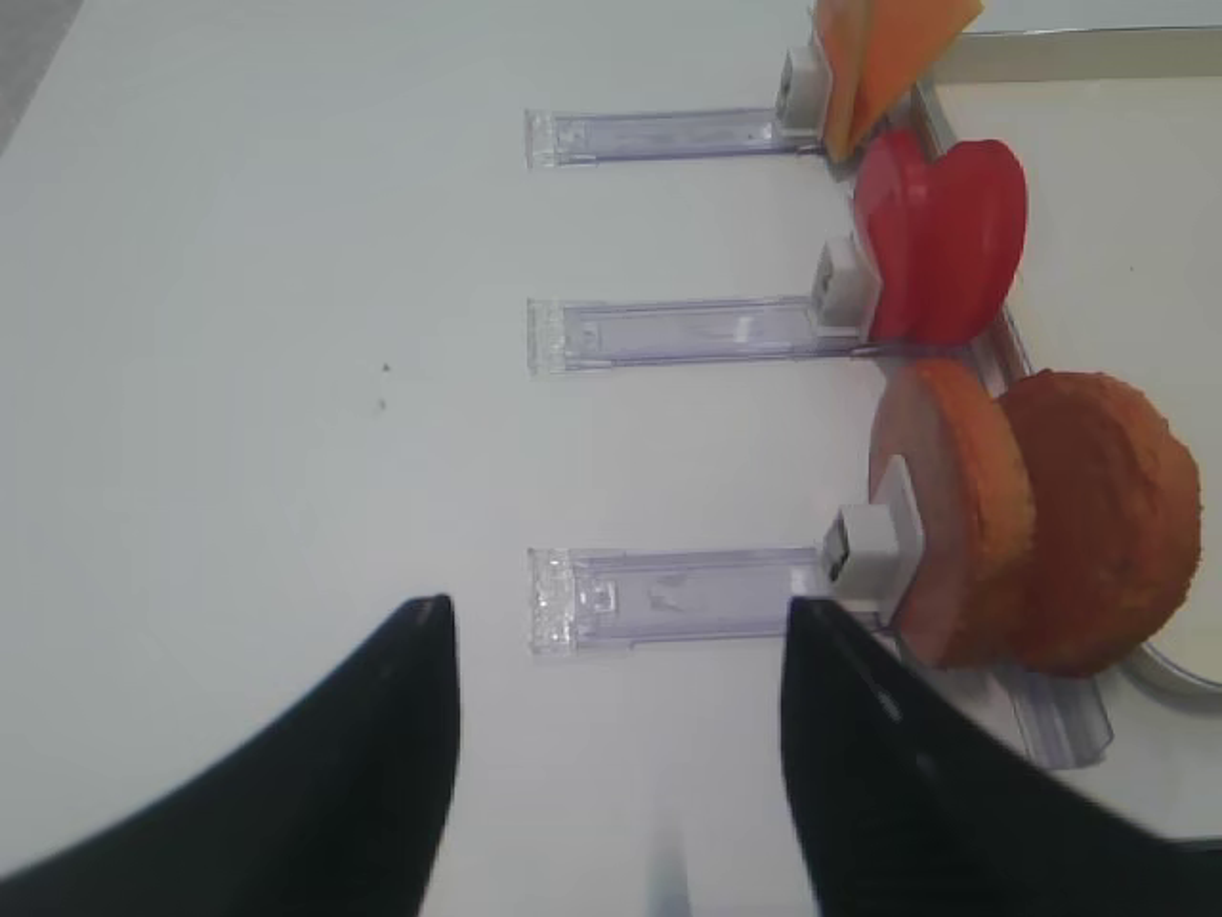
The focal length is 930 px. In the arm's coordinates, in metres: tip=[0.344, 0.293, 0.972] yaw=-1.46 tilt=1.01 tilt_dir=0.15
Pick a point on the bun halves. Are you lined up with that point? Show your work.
Bun halves: at (1024, 526)
Spot straight below the gripper: (648, 908)
Offset right in the image ≈ 0.104 m
Offset up in the image ≈ 0.076 m
Image right, in the arm's axes = (cos(yaw), sin(yaw)) = (cos(-1.46), sin(-1.46)) = (0.111, -0.994)
Image up, in the arm's axes = (-sin(yaw), cos(yaw)) = (0.994, 0.111)
Move = offset right · image right + offset up · image up = 0.104 · (0.111, -0.994) + 0.076 · (0.994, 0.111) = (0.087, -0.095) m
Target = tip + move = (0.344, 0.293) + (0.087, -0.095) = (0.431, 0.198) m
Length of the move = √(0.087² + (-0.095)²) = 0.129 m
Lined up (within 0.02 m)? 0.129 ≥ 0.02, so no
